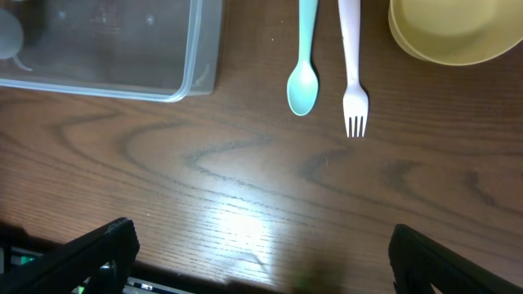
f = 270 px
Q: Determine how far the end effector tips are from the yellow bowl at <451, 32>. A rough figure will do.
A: It's 29 centimeters.
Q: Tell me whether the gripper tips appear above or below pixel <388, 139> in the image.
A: The gripper tips appear below pixel <388, 139> in the image.
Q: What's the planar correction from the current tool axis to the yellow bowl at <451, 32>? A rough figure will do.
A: It's 19 centimeters to the right and 7 centimeters up in the gripper's frame.
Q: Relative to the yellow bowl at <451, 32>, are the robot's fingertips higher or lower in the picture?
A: In the picture, the robot's fingertips appear lower than the yellow bowl at <451, 32>.
